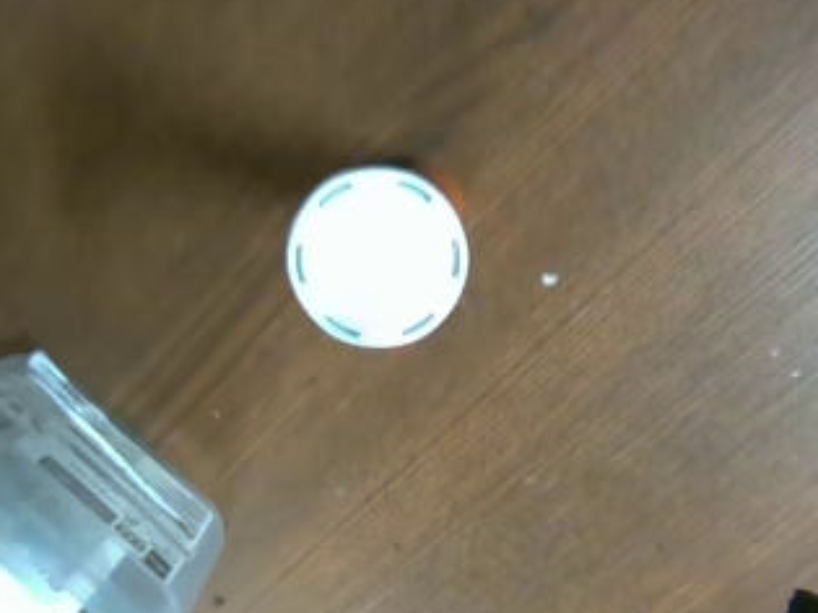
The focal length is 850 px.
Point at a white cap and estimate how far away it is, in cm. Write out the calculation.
Position in the image: (380, 245)
Endpoints: (289, 257), (468, 257)
Size in pixels = 468 - 289 = 179 px
Real size ≈ 6.1 cm
Depth = focal length × real size / size in pixels = 850 × 6.1 / 179 = 29.0 cm
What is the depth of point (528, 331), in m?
0.292
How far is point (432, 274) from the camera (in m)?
0.284
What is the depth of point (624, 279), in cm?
28.1
